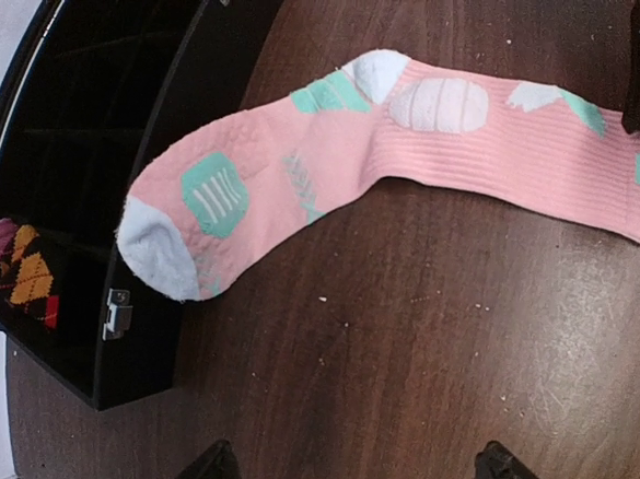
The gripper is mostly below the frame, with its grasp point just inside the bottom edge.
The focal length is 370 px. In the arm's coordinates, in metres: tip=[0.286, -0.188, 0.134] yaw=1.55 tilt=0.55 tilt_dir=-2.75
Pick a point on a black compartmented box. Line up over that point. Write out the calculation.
Black compartmented box: at (111, 79)
Spot straight below the gripper: (407, 377)
Offset right in the picture: about -0.227 m
Offset up in the picture: about 0.224 m
Picture right, in the arm's axes = (cos(yaw), sin(yaw)) = (cos(1.55), sin(1.55)) = (0.021, 1.000)
Picture up, in the arm's axes = (-sin(yaw), cos(yaw)) = (-1.000, 0.021)
Move = offset right * picture right + offset up * picture up = -0.227 * (0.021, 1.000) + 0.224 * (-1.000, 0.021) = (-0.229, -0.222) m
Target = tip + move = (0.286, -0.188) + (-0.229, -0.222) = (0.057, -0.410) m
Distance to move = sqrt((-0.229)^2 + (-0.222)^2) = 0.319 m
Already lined up (within 0.02 m)? 0.319 >= 0.02, so no
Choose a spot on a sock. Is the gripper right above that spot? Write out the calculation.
Sock: at (264, 170)
Spot straight below the gripper: (407, 377)
Offset right in the picture: about -0.087 m
Offset up in the picture: about 0.129 m
Picture right, in the arm's axes = (cos(yaw), sin(yaw)) = (cos(1.55), sin(1.55)) = (0.021, 1.000)
Picture up, in the arm's axes = (-sin(yaw), cos(yaw)) = (-1.000, 0.021)
Move = offset right * picture right + offset up * picture up = -0.087 * (0.021, 1.000) + 0.129 * (-1.000, 0.021) = (-0.131, -0.084) m
Target = tip + move = (0.286, -0.188) + (-0.131, -0.084) = (0.155, -0.272) m
Distance to move = sqrt((-0.131)^2 + (-0.084)^2) = 0.156 m
Lined up (within 0.02 m)? 0.156 >= 0.02, so no
